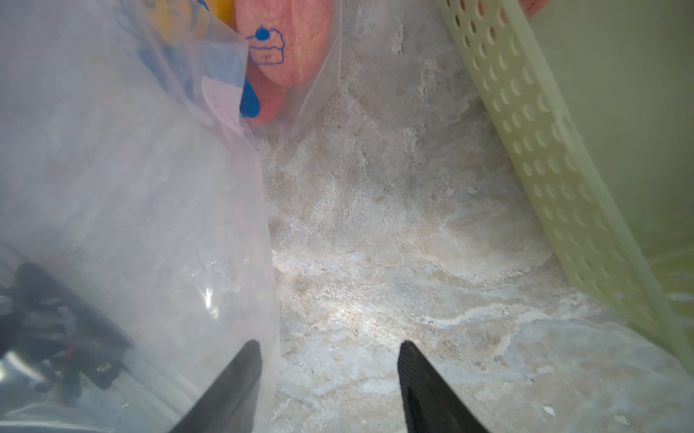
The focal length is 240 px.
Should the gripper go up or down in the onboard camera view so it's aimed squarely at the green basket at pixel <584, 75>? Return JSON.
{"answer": "up"}

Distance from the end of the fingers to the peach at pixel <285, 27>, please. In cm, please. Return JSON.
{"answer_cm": 17.0}

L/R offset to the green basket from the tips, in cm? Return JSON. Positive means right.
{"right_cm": 17.8}

